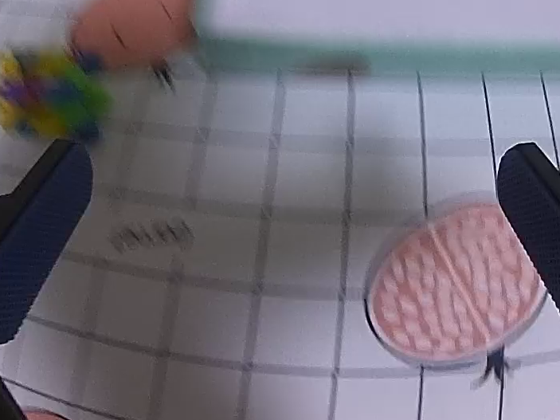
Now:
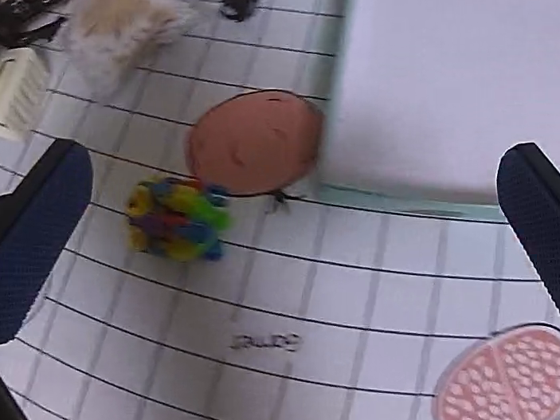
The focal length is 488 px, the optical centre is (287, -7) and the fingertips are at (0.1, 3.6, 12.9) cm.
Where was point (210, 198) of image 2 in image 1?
[88, 74]
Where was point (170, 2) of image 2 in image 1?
out of view
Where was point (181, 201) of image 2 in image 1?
[51, 69]
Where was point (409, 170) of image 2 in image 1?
[304, 24]
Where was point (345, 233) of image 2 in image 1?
[236, 98]
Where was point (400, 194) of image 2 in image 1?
[294, 46]
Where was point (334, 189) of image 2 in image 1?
[215, 42]
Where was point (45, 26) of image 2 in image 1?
out of view
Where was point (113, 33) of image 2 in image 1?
out of view
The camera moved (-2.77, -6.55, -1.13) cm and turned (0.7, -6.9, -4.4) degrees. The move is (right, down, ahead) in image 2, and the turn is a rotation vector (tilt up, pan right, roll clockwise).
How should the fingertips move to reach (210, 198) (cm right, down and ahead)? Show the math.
Same point in image 1: (88, 74)
Lens distortion: too large to triangulate
Estimated depth: about 20.3 cm
Right of the camera: about -3.4 cm
Down from the camera: about 9.2 cm
From the fingertips = (right, down, depth) - fingertips = (-3.4, 9.2, 20.3) - (0.1, 3.6, 12.9) = (-3.5, 5.6, 7.4) cm
If I closed now, would that point be between the fingertips? no
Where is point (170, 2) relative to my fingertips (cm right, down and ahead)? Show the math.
Same point in image 1: out of view, so can't triangulate
Estimated depth: about 28.8 cm
Right of the camera = (x - centre x) * depth / focal length = (170 - 287) * 28.8 / 488 = -6.9 cm
Down from the camera = (y - centre y) * depth / focal length = (2 - (-7)) * 28.8 / 488 = 0.5 cm
From the fingertips = (right, down, depth) - fingertips = (-6.9, 0.5, 28.8) - (0.1, 3.6, 12.9) = (-7.0, -3.1, 15.9) cm
If I closed now, would that point be between the fingertips? no
